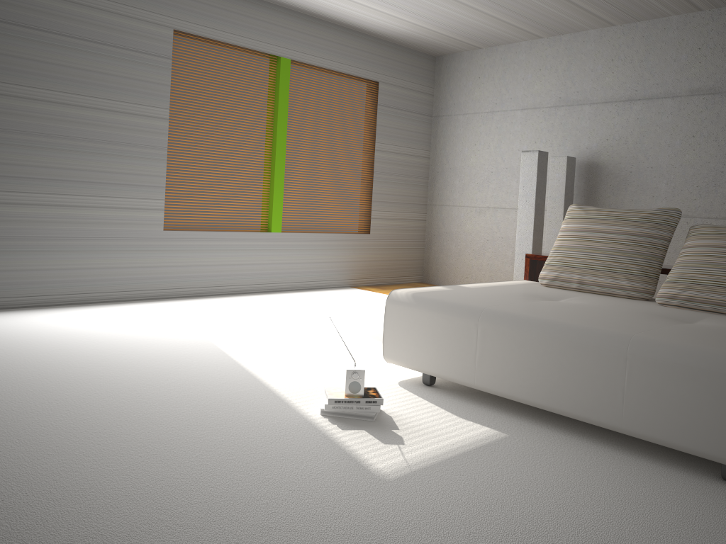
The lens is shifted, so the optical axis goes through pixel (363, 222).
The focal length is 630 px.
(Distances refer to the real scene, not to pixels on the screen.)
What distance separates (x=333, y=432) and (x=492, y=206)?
5.58 metres

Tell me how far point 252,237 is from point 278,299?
75 centimetres

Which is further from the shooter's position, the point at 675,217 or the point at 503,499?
the point at 675,217

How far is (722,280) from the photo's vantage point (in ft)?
11.5

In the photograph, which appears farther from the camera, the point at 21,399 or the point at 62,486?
the point at 21,399

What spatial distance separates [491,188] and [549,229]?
3.90ft

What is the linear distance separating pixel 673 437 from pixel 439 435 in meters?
0.96

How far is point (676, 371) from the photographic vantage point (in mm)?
2542

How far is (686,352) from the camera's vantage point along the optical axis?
8.32 ft

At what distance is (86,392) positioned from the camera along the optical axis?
312 cm

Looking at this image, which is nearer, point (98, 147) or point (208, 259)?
point (98, 147)

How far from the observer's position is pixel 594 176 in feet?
22.9

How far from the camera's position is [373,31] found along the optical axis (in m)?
7.62

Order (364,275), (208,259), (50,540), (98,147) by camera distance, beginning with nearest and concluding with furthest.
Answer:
(50,540), (98,147), (208,259), (364,275)

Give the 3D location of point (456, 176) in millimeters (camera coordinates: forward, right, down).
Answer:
(8354, 1252, -603)

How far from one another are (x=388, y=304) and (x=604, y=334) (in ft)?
4.26

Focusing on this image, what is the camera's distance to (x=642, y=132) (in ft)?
21.7

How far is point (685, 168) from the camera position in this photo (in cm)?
629

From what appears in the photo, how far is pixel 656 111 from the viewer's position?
6510mm

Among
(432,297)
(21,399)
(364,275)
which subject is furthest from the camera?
(364,275)

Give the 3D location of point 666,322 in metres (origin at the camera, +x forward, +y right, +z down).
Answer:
(3.12, 1.51, 0.50)

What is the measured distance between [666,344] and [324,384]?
1770mm

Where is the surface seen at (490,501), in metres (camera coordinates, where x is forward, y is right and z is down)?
(2.20, 0.45, 0.98)
